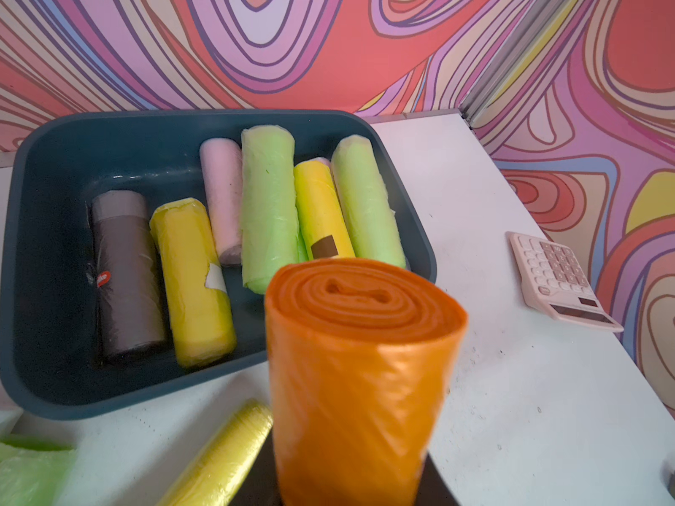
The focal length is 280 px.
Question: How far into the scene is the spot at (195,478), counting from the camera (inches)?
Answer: Somewhere near 8.0 inches.

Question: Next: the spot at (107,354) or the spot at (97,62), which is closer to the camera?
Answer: The spot at (107,354) is nearer the lens.

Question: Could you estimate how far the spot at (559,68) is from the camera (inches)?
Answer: The depth is 18.3 inches.

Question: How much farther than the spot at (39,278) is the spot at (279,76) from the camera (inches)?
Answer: About 6.6 inches.

